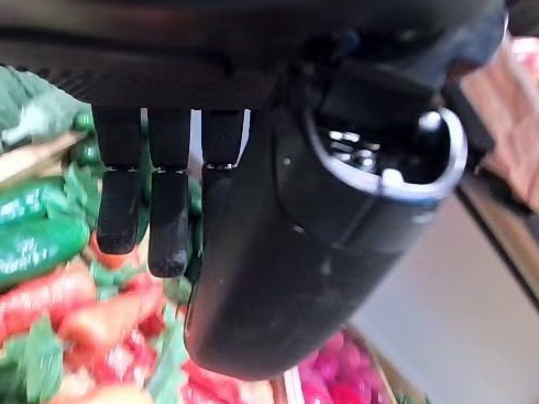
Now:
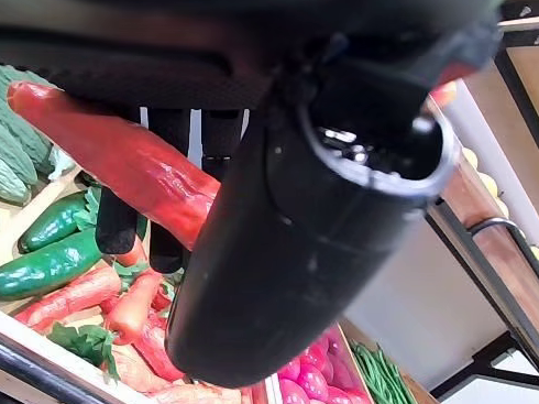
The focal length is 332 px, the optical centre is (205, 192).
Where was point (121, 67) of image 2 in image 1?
on the gripper
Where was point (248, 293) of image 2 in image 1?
on the gripper
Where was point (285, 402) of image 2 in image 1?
out of view
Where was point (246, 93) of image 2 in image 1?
on the gripper
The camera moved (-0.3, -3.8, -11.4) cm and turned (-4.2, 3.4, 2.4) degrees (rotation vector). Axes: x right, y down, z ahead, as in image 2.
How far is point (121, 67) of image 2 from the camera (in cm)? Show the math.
Match in image 1: it moves with the camera, so can't triangulate
Depth by eye ≈ 6.2 cm
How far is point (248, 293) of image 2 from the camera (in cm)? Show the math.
Match in image 1: it moves with the camera, so can't triangulate
Depth by eye ≈ 6.3 cm
